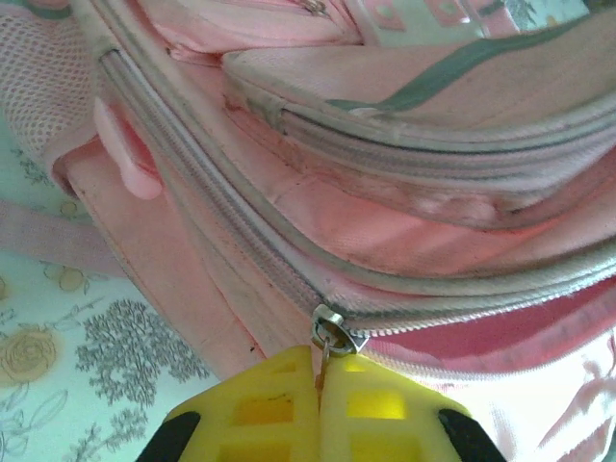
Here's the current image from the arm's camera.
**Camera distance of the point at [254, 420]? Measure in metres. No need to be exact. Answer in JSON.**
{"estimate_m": 0.07}

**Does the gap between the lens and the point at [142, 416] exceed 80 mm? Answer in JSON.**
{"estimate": true}

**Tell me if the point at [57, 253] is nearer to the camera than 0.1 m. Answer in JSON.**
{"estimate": false}

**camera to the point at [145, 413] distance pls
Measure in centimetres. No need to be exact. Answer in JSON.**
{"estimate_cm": 21}

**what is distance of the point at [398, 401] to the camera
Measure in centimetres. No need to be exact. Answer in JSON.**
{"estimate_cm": 7}

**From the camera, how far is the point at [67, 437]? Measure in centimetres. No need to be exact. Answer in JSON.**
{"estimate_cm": 19}

